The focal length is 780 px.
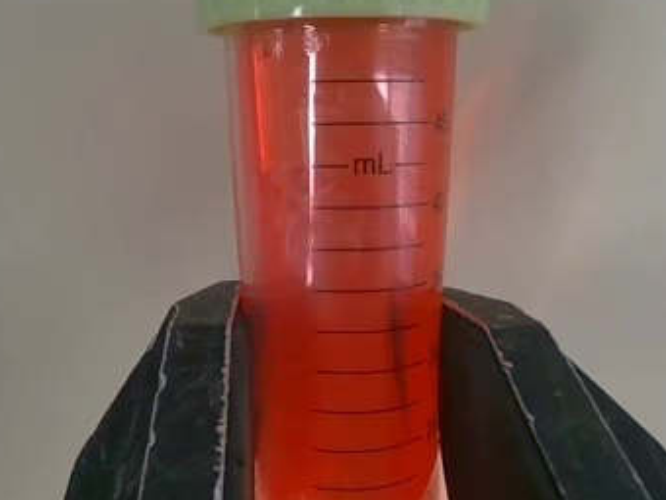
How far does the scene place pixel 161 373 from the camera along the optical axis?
73mm

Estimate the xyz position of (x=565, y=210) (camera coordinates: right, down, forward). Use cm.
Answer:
(3.8, -0.6, 13.0)

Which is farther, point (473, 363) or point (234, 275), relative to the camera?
point (234, 275)

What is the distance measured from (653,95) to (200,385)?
9.3 centimetres

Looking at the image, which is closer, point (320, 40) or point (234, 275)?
point (320, 40)

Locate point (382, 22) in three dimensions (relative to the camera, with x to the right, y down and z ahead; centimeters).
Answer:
(0.5, -2.3, 7.8)

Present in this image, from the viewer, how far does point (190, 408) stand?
6.7 centimetres

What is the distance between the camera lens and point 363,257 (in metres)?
0.083

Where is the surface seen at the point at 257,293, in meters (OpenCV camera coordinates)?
(-0.009, 0.005, 0.089)

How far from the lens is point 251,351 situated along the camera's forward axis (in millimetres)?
90

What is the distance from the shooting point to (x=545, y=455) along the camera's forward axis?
6.5 cm

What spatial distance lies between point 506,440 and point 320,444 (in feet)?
0.082

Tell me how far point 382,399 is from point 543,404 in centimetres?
2.2

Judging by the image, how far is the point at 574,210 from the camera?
13.0cm

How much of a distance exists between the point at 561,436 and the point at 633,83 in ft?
0.259

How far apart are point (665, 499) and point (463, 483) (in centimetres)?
2.8

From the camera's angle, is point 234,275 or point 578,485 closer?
point 578,485

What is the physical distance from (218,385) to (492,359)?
0.028m

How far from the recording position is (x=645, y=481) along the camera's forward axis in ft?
0.213

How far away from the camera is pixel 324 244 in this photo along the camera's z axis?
8.3 centimetres

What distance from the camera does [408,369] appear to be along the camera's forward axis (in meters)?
0.089
